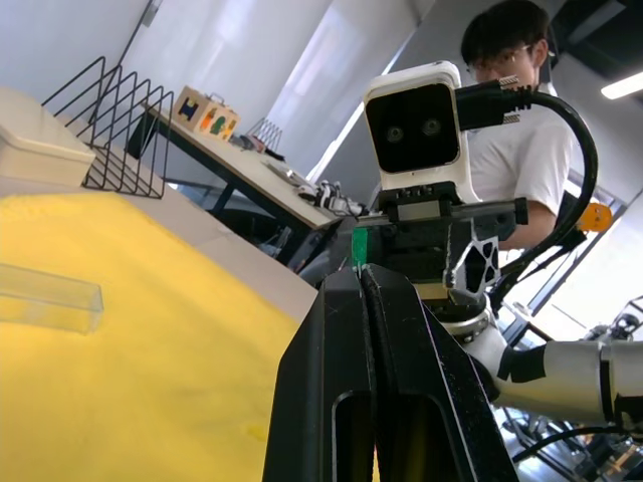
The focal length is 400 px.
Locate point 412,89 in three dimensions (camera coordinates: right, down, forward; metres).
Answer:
(0.043, -0.070, 0.186)

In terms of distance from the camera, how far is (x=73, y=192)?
504 millimetres

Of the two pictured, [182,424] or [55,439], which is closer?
[55,439]

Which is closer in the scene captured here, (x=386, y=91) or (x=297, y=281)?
(x=386, y=91)

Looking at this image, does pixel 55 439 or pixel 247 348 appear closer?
pixel 55 439

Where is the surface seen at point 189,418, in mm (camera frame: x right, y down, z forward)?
(-97, 133, 290)

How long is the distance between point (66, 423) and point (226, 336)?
0.186m

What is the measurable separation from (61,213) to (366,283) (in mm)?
443

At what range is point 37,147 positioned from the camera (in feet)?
1.487

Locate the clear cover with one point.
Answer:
(50, 295)

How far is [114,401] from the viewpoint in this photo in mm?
265

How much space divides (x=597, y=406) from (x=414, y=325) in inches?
13.24

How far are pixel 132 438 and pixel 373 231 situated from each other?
0.203m

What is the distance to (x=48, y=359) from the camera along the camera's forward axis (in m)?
0.263

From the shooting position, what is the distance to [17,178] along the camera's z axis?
17.68 inches

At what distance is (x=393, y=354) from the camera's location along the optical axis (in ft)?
0.209

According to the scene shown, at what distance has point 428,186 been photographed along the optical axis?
194mm

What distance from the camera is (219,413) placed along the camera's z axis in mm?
311

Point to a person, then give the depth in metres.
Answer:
[522, 151], 0.930 metres
